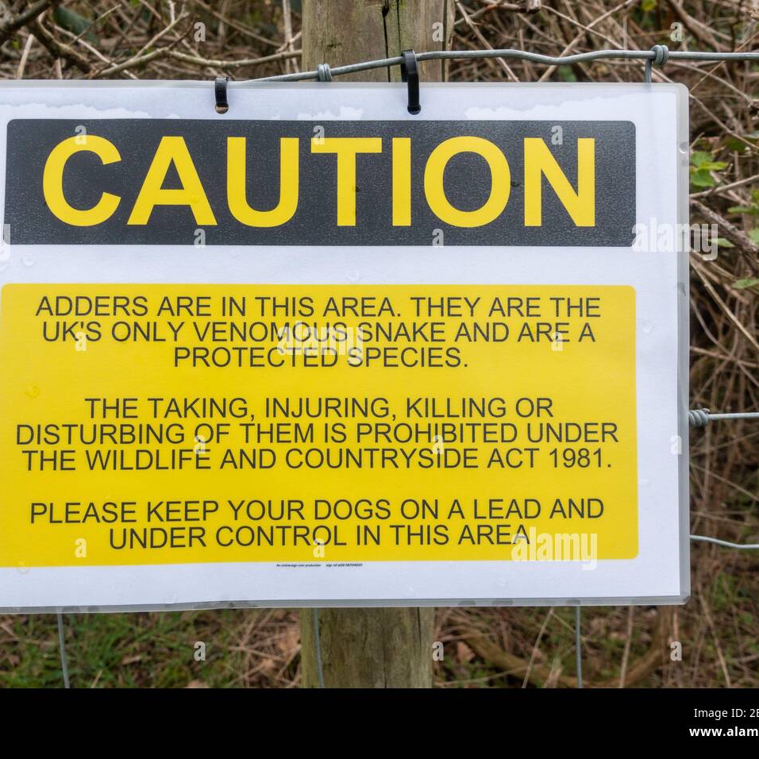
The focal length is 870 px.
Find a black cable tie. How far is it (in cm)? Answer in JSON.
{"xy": [411, 81], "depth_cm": 49.4}
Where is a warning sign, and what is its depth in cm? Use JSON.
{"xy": [315, 346], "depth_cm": 49.3}
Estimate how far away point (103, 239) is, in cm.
49.6
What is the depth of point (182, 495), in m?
0.49
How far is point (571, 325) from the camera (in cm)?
49.7
